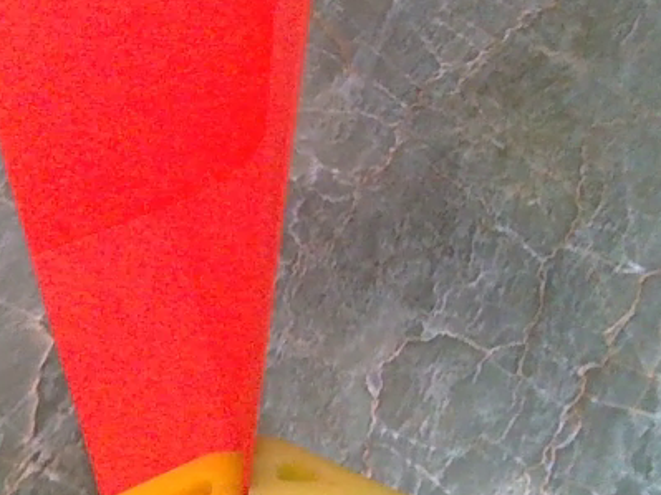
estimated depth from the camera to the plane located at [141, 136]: 10.5 cm
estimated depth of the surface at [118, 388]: 10.0 cm
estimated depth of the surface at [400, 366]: 12.3 cm
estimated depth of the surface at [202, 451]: 10.3 cm
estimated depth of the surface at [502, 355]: 13.0 cm
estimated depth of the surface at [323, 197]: 12.5 cm
